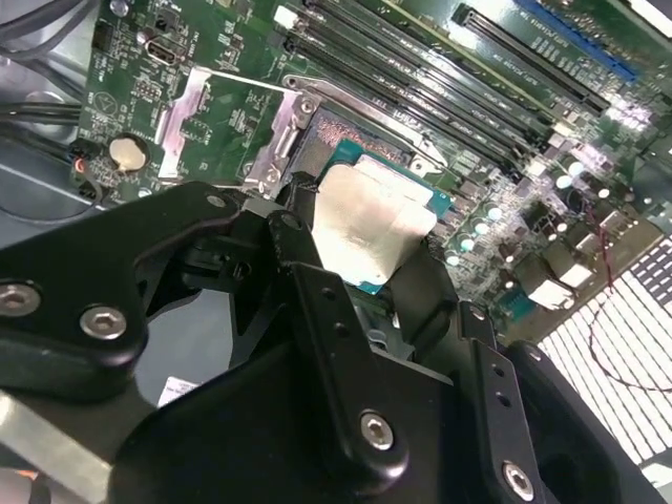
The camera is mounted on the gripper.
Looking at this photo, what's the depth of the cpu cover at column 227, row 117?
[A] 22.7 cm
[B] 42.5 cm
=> [A] 22.7 cm
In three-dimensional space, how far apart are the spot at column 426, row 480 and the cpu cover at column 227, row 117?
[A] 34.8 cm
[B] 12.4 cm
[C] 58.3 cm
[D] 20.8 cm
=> [D] 20.8 cm
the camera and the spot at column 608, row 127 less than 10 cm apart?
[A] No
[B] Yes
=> [A] No
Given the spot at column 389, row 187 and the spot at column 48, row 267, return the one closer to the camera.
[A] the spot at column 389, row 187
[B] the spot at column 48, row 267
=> [B] the spot at column 48, row 267
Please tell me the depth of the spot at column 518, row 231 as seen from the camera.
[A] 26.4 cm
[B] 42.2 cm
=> [A] 26.4 cm
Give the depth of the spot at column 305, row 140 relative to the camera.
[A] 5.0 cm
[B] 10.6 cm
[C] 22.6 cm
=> [C] 22.6 cm
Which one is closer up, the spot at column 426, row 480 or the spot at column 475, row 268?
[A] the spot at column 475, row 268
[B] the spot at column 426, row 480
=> [B] the spot at column 426, row 480
